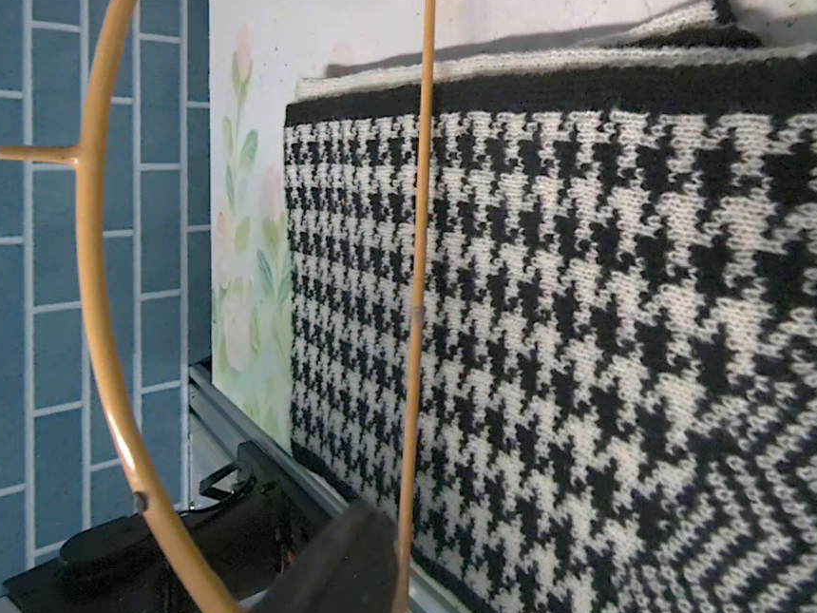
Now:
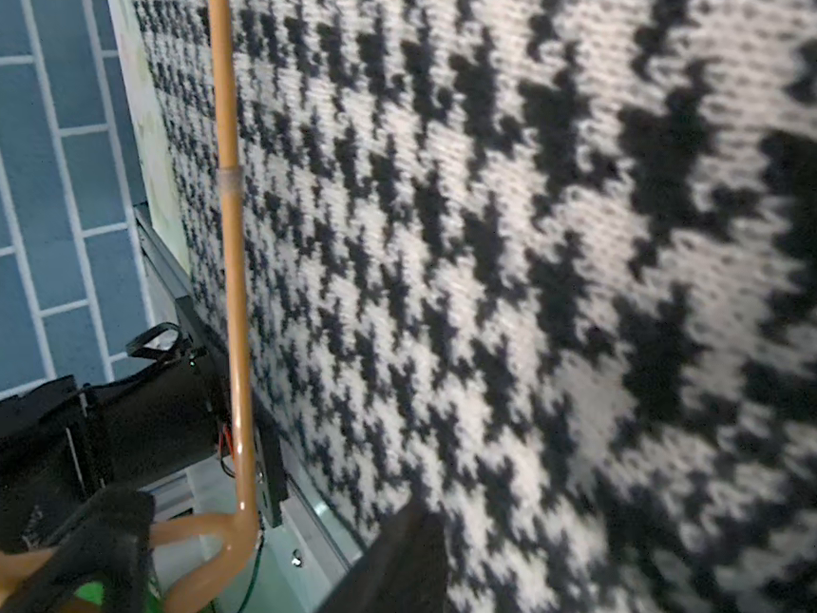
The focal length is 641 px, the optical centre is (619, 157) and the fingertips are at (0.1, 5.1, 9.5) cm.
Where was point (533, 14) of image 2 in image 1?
[644, 203]
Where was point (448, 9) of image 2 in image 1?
[591, 200]
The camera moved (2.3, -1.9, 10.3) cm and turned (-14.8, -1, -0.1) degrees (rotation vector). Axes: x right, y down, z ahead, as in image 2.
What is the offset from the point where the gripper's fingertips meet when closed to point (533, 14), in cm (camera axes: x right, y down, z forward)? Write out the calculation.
Same point in image 1: (644, 203)
Lens distortion: small
With the camera's turn undone = (644, 203) rotated by (14.8, 1, 0.1) degrees = (656, 36)
Shift in x = 656 - 533 = 123 px
Pixels from centre = 656 - 619 = 37 px
Depth = (focal length * move right - pixels from centre * move ahead) / shift = (641 * 2.3 - 37 * 10.3) / 123 = (1474.3 - 381.1) / 123 = 1093.2 / 123 = 8.9 cm
Right of the camera ≈ -1.2 cm
Down from the camera ≈ -1.8 cm
Offset = (right, down, depth) - fingertips = (-1.2, -1.8, 8.9) - (0.1, 5.1, 9.5) = (-1.3, -6.9, -0.6) cm
If I closed now, would that point be between the fingertips? no
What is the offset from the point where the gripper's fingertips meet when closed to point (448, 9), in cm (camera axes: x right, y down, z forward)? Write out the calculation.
Same point in image 1: (591, 200)
Lens distortion: small
With the camera's turn undone = (591, 200) rotated by (14.8, 1, 0.1) degrees = (602, 33)
Shift in x = 602 - 448 = 154 px
Pixels from centre = 602 - 619 = -17 px
Depth = (focal length * move right - pixels from centre * move ahead) / shift = (641 * 2.3 - (-17) * 10.3) / 154 = (1474.3 - (-175.1)) / 154 = 1649.4 / 154 = 10.7 cm
Right of the camera ≈ -2.8 cm
Down from the camera ≈ -2.3 cm
Offset = (right, down, depth) - fingertips = (-2.8, -2.3, 10.7) - (0.1, 5.1, 9.5) = (-2.9, -7.4, 1.2) cm
If I closed now, would that point be between the fingertips? no
